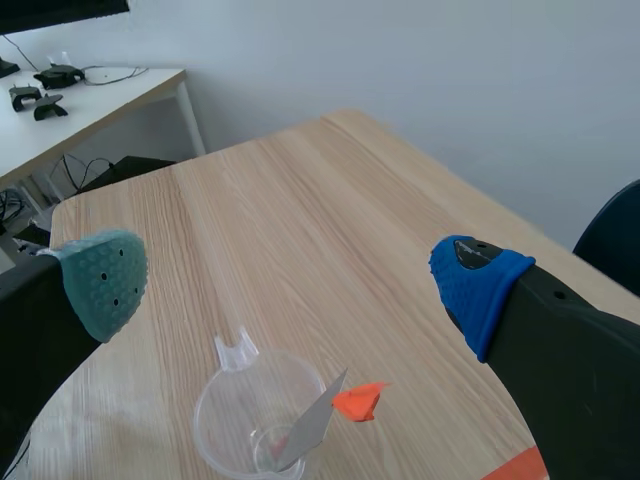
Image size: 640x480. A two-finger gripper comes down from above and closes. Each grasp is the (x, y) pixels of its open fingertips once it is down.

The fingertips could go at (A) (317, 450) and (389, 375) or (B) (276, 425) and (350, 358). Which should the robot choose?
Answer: A

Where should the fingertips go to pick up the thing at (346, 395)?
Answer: [[328, 456], [392, 383]]

